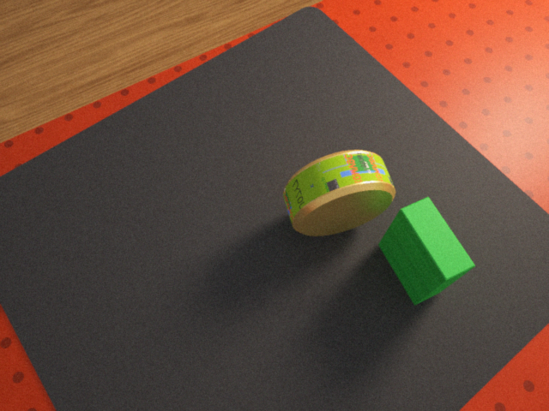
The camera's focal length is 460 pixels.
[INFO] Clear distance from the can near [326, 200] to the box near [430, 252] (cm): 1.6
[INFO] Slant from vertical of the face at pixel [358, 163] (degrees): 75
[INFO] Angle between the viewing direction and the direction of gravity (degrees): 25
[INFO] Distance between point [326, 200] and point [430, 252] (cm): 7.9
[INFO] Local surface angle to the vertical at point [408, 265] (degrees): 0
